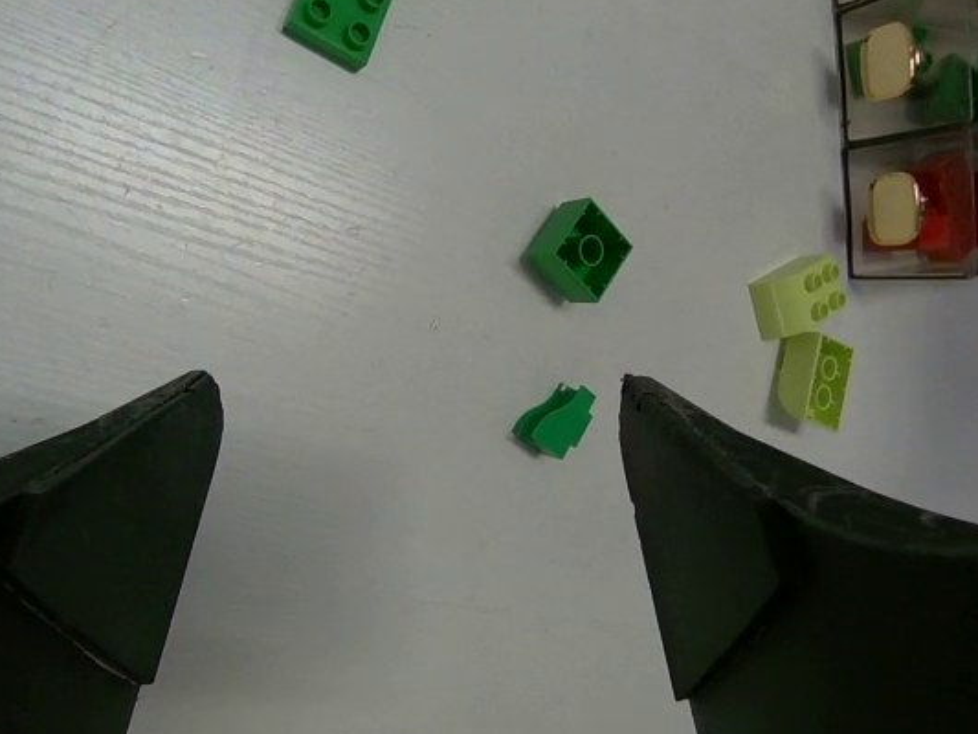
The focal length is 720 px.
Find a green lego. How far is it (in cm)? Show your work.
Location: (577, 252)
Edges: (550, 285), (608, 219)
Apparent size = √((608 − 550)² + (285 − 219)²) = 88 px
True size ≈ 3.7 cm
Depth = focal length × true size ÷ apparent size = 720 × 3.7 ÷ 88 = 30.3 cm
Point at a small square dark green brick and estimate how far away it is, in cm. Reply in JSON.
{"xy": [340, 4], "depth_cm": 25.9}
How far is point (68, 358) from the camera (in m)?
0.227
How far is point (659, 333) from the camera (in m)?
0.349
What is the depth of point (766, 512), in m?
0.081
